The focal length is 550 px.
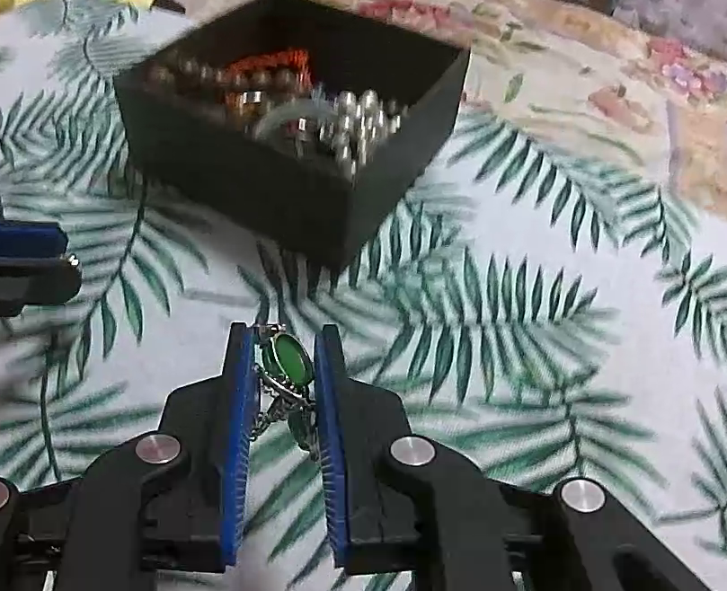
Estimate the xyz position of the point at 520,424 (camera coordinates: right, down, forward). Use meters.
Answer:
(0.060, 0.050, 0.201)

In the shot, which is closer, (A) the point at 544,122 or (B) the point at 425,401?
(B) the point at 425,401

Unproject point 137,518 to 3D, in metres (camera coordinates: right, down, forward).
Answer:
(-0.029, 0.032, 0.067)

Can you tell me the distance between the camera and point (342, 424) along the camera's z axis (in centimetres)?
9.2

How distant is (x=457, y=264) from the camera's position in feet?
0.806

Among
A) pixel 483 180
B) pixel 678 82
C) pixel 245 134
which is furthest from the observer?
pixel 678 82

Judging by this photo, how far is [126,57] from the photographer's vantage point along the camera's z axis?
1.088 feet

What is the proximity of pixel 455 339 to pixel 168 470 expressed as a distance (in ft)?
0.524

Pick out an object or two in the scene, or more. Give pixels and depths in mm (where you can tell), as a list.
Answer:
- green-stone pendant (290, 357): 128 mm
- box (287, 132)

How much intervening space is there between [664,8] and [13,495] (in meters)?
2.154

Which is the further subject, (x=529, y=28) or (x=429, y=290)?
(x=529, y=28)

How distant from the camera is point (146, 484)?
7.3 cm

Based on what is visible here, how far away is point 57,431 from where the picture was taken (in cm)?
17.6

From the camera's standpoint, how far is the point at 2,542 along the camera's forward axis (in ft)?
0.187

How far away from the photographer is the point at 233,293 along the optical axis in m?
0.224

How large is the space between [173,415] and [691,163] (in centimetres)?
99.7

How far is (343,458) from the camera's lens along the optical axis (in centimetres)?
8.6

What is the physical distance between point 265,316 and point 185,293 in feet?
0.115
